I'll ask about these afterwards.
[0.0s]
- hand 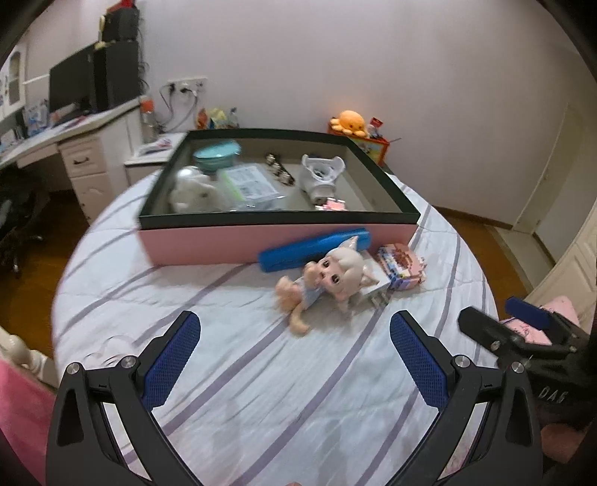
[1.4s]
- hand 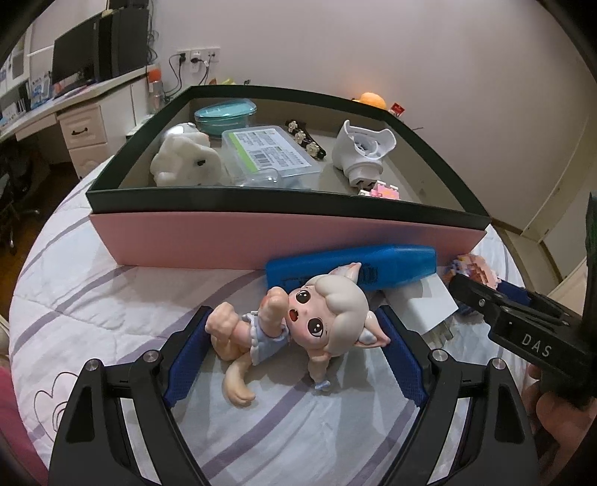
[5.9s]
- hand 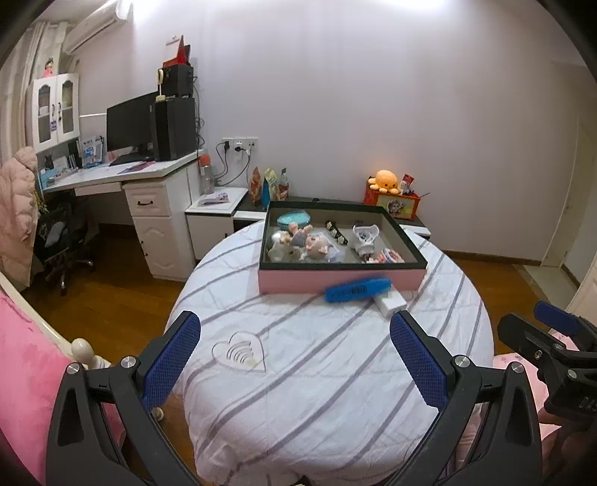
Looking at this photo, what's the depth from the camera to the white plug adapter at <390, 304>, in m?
0.314 meters
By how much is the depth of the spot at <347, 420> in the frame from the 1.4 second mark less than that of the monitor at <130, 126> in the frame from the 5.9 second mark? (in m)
1.046 meters
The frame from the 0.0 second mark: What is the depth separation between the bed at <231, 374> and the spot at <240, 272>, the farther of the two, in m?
0.066 meters
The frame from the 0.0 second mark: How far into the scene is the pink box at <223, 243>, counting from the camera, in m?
0.194 meters
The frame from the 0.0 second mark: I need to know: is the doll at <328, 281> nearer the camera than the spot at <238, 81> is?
Yes
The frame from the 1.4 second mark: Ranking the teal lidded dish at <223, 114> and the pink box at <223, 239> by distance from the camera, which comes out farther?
The teal lidded dish
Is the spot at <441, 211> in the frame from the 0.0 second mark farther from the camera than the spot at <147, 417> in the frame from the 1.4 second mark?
Yes
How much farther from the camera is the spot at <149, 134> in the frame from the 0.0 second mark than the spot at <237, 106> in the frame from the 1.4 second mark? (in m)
0.793 meters
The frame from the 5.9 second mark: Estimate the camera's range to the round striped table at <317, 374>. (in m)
0.239 meters
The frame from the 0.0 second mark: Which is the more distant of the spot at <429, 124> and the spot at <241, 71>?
The spot at <429, 124>
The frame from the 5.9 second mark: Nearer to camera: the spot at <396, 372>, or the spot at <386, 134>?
The spot at <396, 372>
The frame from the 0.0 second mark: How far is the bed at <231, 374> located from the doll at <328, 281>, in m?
0.100 meters
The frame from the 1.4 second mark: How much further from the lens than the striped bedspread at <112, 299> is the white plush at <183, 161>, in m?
0.033 meters
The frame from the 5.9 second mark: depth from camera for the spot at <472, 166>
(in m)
1.261 meters
